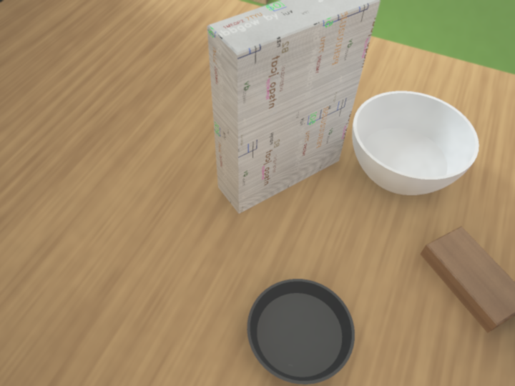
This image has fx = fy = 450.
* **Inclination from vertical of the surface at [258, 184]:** 0 degrees
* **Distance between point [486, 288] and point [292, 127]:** 14.5 centimeters
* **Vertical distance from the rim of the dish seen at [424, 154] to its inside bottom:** 2.7 centimeters
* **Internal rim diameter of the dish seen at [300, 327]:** 5.5 centimeters
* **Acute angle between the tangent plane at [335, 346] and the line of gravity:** 90 degrees
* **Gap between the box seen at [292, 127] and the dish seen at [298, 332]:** 5.9 centimeters
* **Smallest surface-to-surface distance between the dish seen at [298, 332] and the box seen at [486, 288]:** 6.6 centimeters
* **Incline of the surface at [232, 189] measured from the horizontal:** 90 degrees
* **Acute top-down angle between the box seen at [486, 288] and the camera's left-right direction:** 61 degrees
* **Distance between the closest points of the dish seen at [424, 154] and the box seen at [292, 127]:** 0.4 centimeters
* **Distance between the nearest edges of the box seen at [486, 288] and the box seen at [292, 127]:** 8.8 centimeters
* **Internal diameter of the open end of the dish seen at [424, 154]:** 7.9 centimeters
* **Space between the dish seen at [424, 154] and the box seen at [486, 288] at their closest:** 2.7 centimeters
